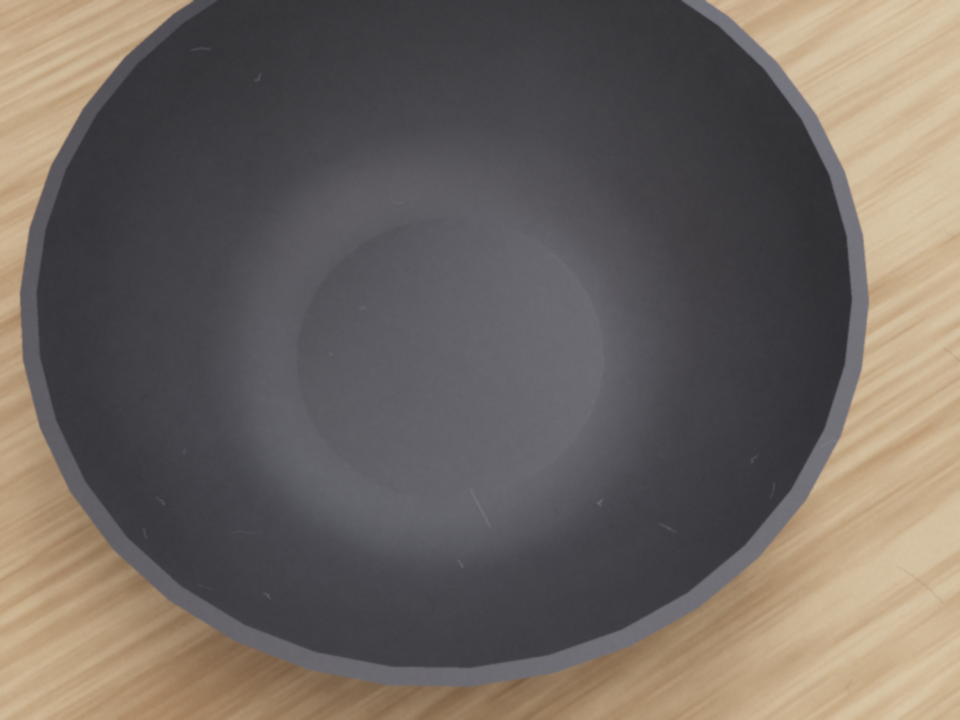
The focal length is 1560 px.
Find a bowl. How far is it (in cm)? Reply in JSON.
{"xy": [443, 323], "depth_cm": 31.9}
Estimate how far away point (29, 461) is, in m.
0.313
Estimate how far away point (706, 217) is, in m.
0.313
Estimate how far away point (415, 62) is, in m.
0.324
